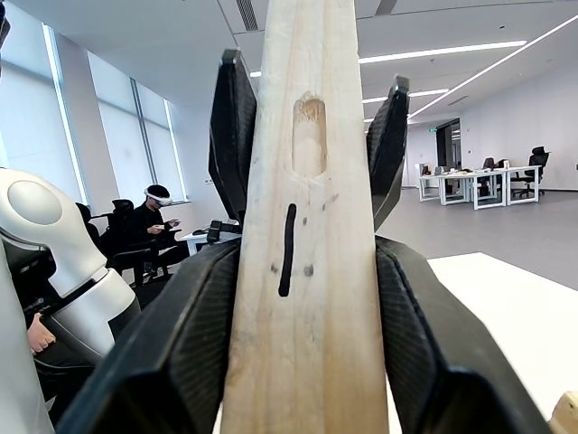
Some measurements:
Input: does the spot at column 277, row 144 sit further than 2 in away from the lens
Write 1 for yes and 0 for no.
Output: 1
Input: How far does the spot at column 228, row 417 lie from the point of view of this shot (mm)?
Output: 63
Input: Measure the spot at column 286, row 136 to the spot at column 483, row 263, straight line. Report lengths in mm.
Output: 775
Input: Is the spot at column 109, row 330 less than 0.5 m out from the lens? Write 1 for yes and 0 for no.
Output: 1
